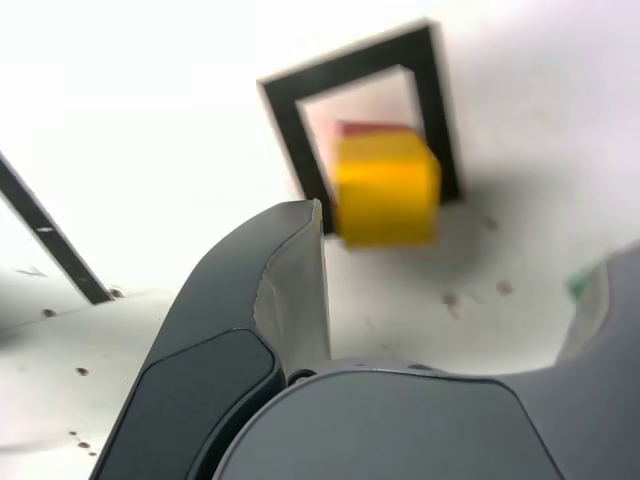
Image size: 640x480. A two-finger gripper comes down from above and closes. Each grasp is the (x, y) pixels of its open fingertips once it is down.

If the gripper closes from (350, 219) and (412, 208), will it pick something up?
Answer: No

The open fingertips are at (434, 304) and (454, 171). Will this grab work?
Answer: No

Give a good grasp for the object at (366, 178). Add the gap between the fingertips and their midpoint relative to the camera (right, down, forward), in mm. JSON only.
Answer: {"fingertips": [[313, 186], [445, 174]], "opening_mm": 63, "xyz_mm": [29, -29, 187]}

